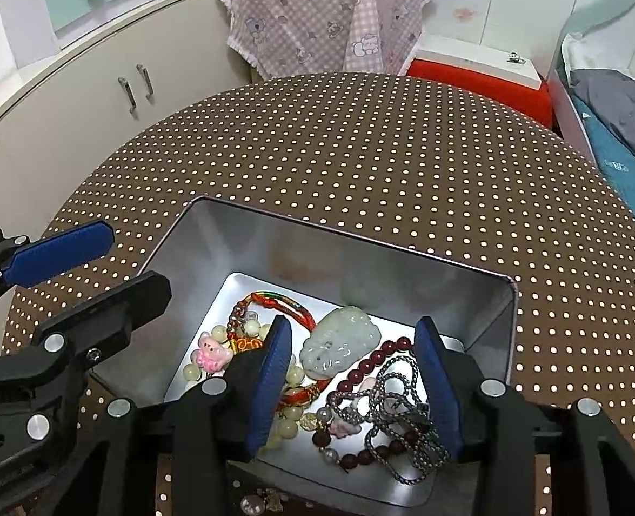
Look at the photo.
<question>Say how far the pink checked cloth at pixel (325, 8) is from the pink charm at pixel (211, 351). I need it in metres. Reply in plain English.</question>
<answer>About 0.978 m apart.</answer>
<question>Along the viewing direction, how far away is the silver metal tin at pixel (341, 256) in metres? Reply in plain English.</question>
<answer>Somewhere near 0.141 m.</answer>
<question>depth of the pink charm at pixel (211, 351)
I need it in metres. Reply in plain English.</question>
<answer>0.159 m from the camera.</answer>
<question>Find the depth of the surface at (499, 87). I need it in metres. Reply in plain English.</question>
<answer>Maybe 1.059 m.</answer>
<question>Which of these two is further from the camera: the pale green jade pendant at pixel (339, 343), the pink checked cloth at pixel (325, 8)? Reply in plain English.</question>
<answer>It's the pink checked cloth.</answer>
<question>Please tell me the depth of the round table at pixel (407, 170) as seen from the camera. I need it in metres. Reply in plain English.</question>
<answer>It's 0.245 m away.</answer>
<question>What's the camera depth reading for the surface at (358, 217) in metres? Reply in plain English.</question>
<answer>Around 0.221 m.</answer>
